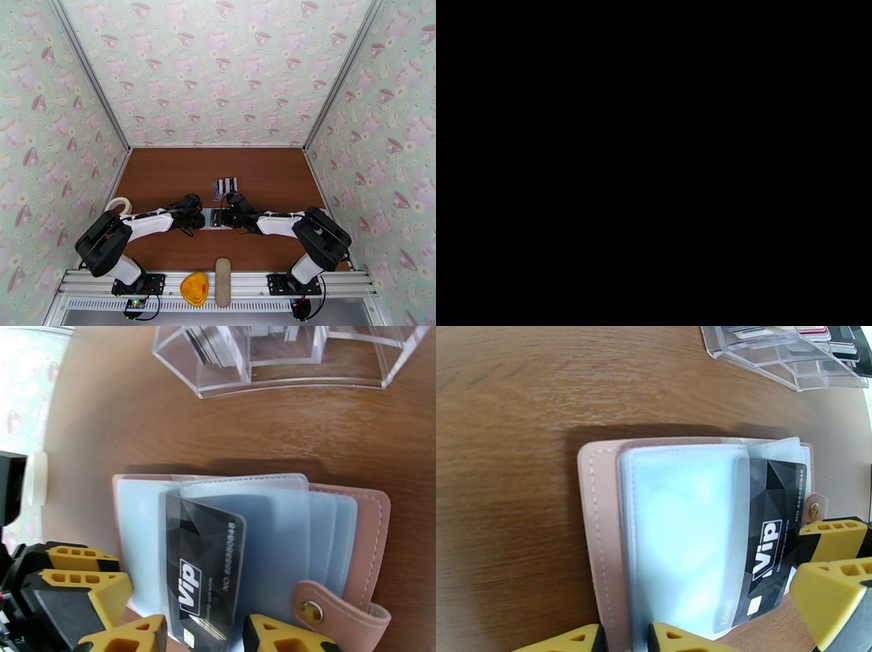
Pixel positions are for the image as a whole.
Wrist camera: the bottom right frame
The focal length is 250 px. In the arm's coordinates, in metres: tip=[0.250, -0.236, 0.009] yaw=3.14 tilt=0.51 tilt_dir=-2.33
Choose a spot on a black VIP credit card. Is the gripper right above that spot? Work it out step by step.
Black VIP credit card: pixel (771, 529)
Spot straight below the gripper: (635, 628)
Offset right in the image ≈ 0.060 m
Offset up in the image ≈ 0.038 m
Image right, in the arm's axes = (cos(yaw), sin(yaw)) = (cos(3.14), sin(3.14)) = (-1.000, 0.002)
Image up, in the arm's axes = (-sin(yaw), cos(yaw)) = (-0.002, -1.000)
Move = offset right × image right + offset up × image up = 0.060 × (-1.000, 0.002) + 0.038 × (-0.002, -1.000) = (-0.060, -0.038) m
Goal = tip + move = (0.250, -0.236) + (-0.060, -0.038) = (0.190, -0.274) m
Length of the move = √((-0.060)² + (-0.038)²) = 0.071 m
Lined up (within 0.02 m)? 0.071 ≥ 0.02, so no
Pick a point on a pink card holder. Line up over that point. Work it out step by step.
Pink card holder: pixel (599, 529)
Spot straight below the gripper: (635, 628)
Offset right in the image ≈ -0.014 m
Offset up in the image ≈ 0.043 m
Image right, in the arm's axes = (cos(yaw), sin(yaw)) = (cos(3.14), sin(3.14)) = (-1.000, 0.002)
Image up, in the arm's axes = (-sin(yaw), cos(yaw)) = (-0.002, -1.000)
Move = offset right × image right + offset up × image up = -0.014 × (-1.000, 0.002) + 0.043 × (-0.002, -1.000) = (0.014, -0.043) m
Goal = tip + move = (0.250, -0.236) + (0.014, -0.043) = (0.264, -0.279) m
Length of the move = √(0.014² + (-0.043)²) = 0.045 m
Lined up before moving (within 0.02 m)? 0.045 ≥ 0.02, so no
